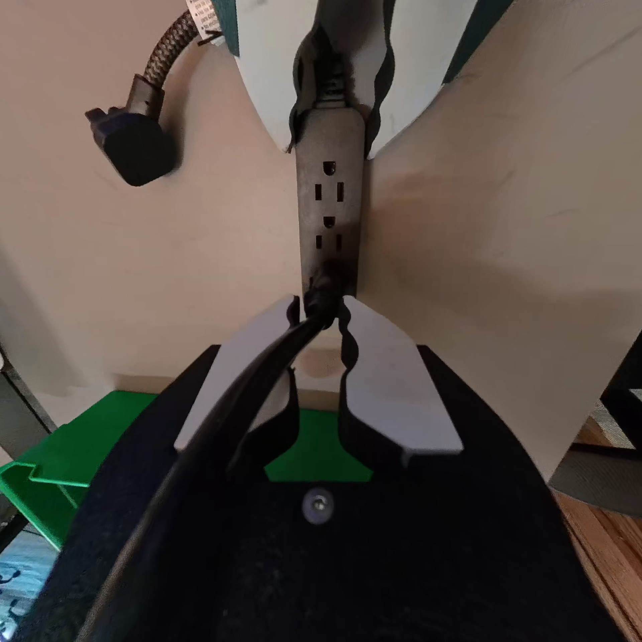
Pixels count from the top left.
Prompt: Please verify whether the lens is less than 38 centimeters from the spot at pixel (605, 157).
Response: Yes

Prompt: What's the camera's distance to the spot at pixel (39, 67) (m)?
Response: 0.162 meters

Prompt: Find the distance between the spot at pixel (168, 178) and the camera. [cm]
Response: 18.5 centimeters

